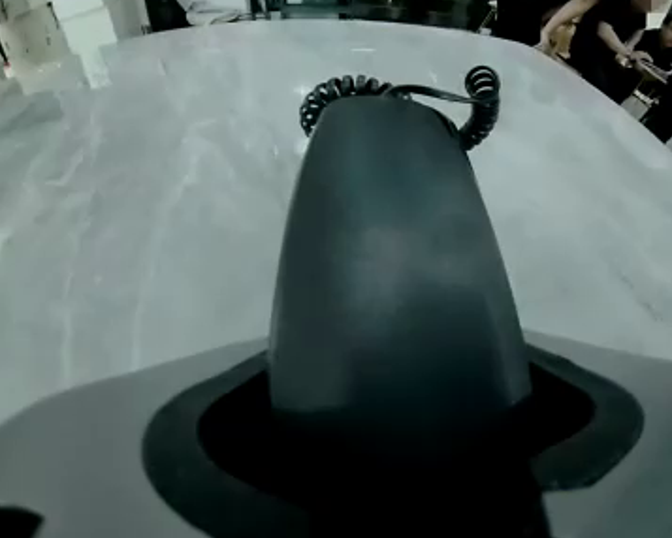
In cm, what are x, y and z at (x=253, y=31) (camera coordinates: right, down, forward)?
(-11.9, -28.6, 27.7)

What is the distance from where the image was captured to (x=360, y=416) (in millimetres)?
91

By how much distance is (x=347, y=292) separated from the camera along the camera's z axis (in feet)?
0.301

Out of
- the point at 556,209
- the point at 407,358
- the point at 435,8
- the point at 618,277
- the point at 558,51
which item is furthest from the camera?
the point at 435,8

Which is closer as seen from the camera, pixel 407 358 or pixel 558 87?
pixel 407 358

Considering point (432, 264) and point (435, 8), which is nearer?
point (432, 264)

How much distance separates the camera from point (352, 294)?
0.092 metres

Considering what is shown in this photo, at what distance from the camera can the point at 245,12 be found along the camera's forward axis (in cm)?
179.1

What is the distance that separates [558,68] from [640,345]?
16.85 inches

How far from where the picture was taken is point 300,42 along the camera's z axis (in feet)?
0.853

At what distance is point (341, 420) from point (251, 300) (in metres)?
0.063

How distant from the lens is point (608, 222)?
14.3cm

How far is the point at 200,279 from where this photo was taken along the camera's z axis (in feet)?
0.433

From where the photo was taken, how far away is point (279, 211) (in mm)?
150

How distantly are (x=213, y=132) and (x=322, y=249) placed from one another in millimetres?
145

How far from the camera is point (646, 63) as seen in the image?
2.354ft

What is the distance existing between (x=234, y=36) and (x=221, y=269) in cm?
31.5

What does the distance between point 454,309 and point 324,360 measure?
0.045 metres

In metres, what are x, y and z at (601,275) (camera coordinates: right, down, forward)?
(0.153, 0.013, 0.127)

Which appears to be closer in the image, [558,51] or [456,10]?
[558,51]

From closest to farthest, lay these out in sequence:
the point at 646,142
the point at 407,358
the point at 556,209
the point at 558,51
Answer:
the point at 407,358 → the point at 556,209 → the point at 646,142 → the point at 558,51

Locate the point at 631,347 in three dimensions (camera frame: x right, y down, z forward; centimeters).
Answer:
(15.1, 5.4, 10.6)

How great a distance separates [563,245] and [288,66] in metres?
0.277
